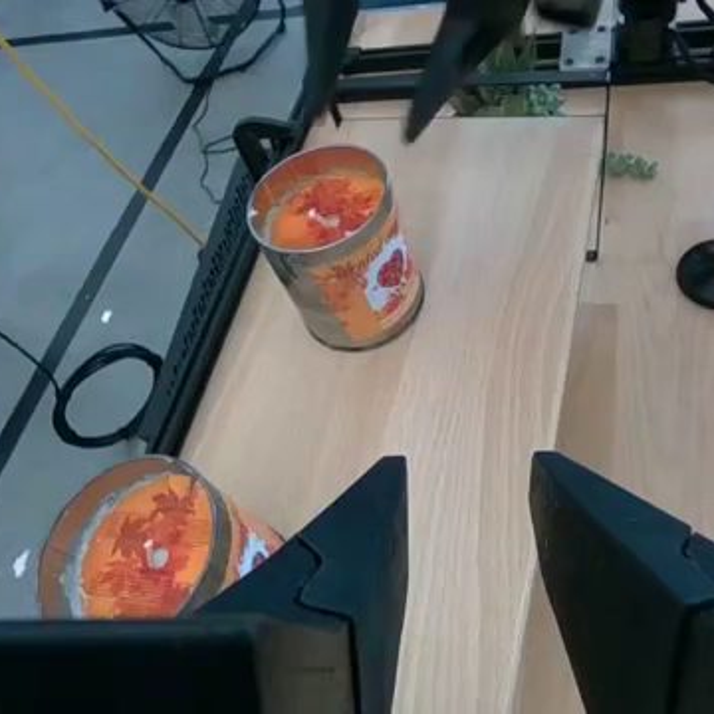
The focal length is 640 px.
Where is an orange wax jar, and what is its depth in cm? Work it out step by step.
Position in the image: (322, 205)
Edges: (303, 154), (366, 348)
Span in pixels = sqrt((366 - 303)^2 + (348 - 154)^2) = 204 px
Actual span ≈ 11.0 cm
Depth = focal length * actual span / span in pixels = 640 * 11.0 / 204 = 34.5 cm
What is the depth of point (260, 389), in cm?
37.9
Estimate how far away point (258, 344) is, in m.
0.398
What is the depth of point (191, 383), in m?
0.571
